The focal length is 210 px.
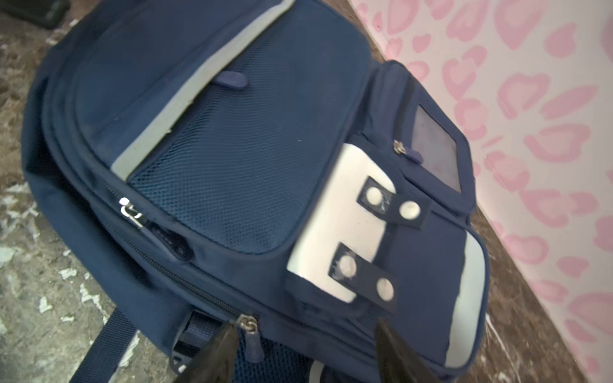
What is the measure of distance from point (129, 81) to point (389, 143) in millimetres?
206

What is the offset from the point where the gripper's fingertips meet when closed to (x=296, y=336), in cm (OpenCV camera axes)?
(-0.4, 4.4, 5.5)

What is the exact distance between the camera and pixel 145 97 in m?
0.128

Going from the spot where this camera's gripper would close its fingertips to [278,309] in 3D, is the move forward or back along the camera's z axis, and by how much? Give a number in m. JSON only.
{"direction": "forward", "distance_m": 0.047}

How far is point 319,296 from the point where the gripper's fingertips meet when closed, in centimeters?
5.4

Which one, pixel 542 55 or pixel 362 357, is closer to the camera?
pixel 362 357

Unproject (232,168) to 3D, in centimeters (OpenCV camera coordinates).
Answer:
(-4.5, -1.4, 13.5)

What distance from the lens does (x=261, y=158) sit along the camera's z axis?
0.475 ft

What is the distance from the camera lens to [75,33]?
13.4 cm

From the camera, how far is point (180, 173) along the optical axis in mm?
122

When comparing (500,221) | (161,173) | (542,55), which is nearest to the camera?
(161,173)

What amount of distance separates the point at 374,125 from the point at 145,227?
19.4 centimetres

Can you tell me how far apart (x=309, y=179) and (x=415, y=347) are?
0.489ft

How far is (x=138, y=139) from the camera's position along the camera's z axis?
0.388 ft

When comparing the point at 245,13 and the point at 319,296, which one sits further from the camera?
the point at 245,13

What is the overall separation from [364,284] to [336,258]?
0.088ft

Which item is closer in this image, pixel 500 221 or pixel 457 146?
pixel 457 146

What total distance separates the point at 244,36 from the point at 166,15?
5.5cm

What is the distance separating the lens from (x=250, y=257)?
12.4 centimetres

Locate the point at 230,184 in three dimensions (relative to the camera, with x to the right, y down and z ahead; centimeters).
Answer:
(-4.5, -0.4, 13.2)

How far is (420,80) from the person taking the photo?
0.457 metres

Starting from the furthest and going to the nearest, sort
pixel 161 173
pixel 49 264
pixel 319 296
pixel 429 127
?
1. pixel 429 127
2. pixel 49 264
3. pixel 319 296
4. pixel 161 173

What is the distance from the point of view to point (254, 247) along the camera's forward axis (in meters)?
0.126

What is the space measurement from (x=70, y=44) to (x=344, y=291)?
22.8 centimetres

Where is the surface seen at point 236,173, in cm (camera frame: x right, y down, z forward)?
(-4.3, -1.1, 13.5)

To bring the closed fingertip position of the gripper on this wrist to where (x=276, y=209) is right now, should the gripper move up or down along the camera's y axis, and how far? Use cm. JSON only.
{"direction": "up", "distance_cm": 4.0}

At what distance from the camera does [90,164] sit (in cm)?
11.0
